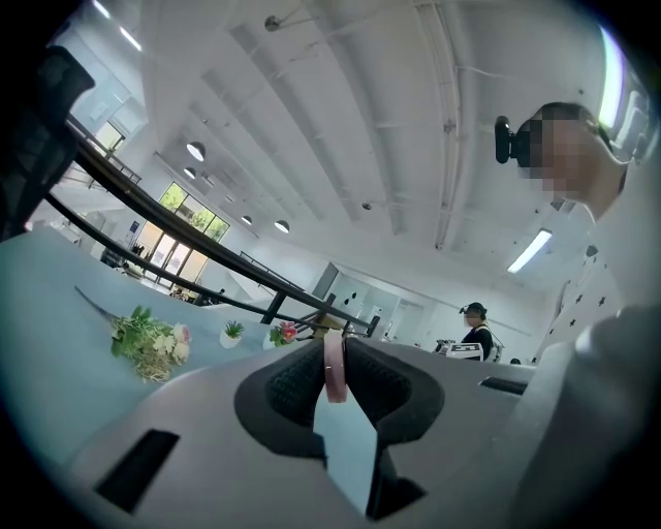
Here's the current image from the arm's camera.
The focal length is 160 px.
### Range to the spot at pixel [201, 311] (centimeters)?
49.4 cm

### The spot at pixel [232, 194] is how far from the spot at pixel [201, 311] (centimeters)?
686.5 cm

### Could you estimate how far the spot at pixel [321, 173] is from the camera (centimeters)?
375.4 cm

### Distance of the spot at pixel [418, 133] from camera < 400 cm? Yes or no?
Yes

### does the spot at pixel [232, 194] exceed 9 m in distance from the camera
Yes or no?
No

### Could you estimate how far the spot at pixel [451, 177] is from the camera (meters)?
1.827 m

